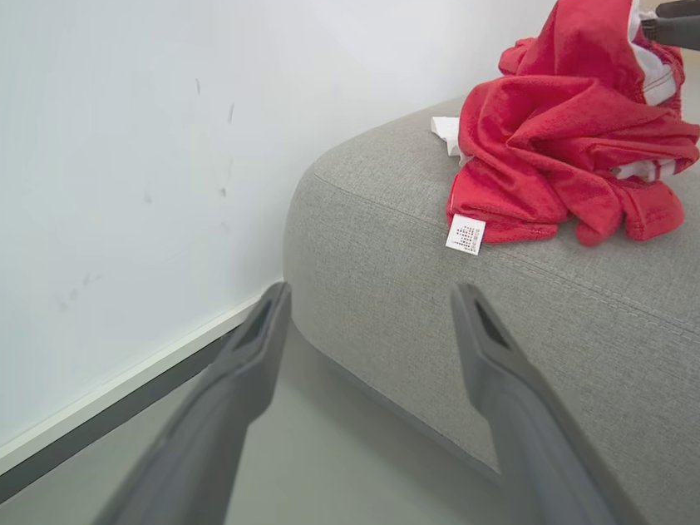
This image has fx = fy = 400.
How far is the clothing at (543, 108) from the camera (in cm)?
29.8
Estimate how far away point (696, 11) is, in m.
0.27
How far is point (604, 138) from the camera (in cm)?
29.9
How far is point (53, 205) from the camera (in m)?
0.37
